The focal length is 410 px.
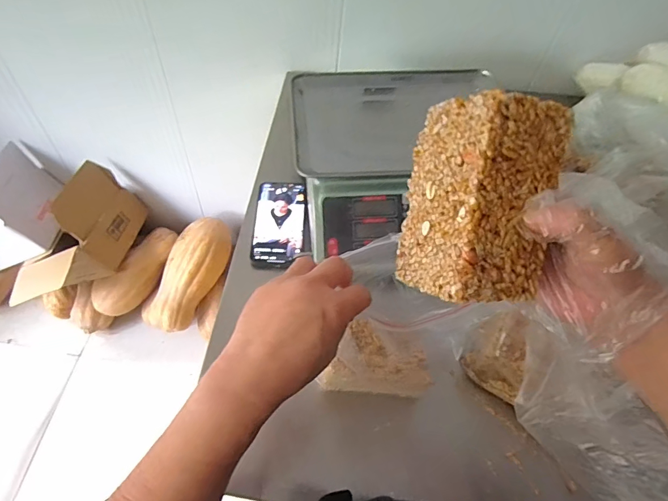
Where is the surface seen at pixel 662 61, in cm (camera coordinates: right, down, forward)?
(51.9, -30.2, 70.9)

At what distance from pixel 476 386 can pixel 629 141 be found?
1.390ft

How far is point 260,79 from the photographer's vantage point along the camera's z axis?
2.951 ft

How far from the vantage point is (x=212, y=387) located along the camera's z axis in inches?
9.43

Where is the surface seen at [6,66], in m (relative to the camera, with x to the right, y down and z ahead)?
(-0.795, -0.448, 0.903)

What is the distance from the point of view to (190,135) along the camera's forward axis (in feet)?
3.390

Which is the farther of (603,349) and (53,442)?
(53,442)

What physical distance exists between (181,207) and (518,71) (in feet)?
3.317

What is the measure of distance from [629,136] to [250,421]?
70.4cm

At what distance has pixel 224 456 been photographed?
23.2 centimetres

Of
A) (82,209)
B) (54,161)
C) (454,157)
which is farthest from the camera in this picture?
(54,161)

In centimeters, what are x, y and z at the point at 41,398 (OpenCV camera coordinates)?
(-90.5, 45.8, 116.0)

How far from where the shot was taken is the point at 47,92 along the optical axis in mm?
969

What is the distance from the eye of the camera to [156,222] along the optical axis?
4.188 ft

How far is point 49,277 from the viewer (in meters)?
1.179

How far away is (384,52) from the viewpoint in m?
0.833

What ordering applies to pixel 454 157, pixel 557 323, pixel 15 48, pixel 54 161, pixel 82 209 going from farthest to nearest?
pixel 54 161, pixel 82 209, pixel 15 48, pixel 557 323, pixel 454 157

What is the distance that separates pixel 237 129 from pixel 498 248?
33.45 inches

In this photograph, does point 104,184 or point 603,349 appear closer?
point 603,349

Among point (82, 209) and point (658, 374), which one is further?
point (82, 209)

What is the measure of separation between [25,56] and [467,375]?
1149mm

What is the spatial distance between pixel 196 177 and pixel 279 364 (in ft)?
3.435

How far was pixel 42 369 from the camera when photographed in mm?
1192
